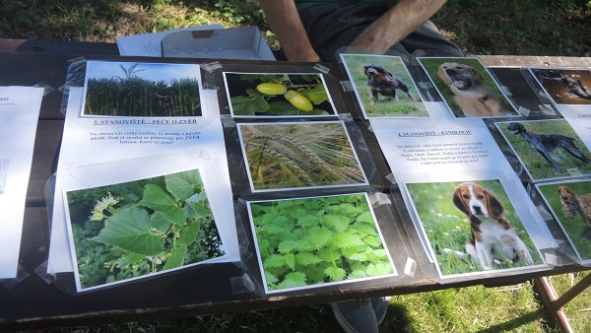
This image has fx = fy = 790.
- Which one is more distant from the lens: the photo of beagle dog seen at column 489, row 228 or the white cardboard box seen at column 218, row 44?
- The white cardboard box
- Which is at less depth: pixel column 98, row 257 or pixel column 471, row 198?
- Pixel column 98, row 257
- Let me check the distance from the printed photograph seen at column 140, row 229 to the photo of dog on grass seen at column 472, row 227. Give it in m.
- 0.359m
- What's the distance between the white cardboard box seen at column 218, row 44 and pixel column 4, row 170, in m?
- 0.504m
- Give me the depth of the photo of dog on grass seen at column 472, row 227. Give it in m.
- 0.866m
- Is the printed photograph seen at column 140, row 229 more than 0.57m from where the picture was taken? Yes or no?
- Yes
